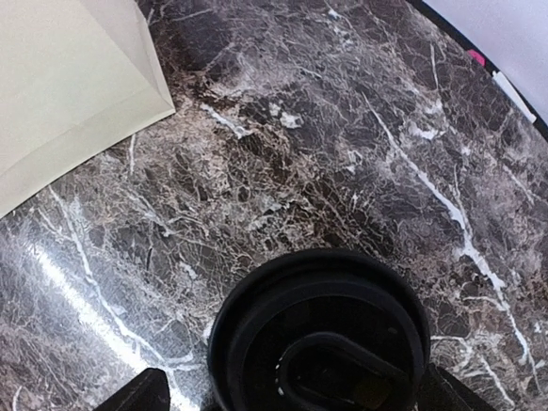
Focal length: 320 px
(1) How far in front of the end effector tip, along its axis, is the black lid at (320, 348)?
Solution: Something like 13 millimeters.
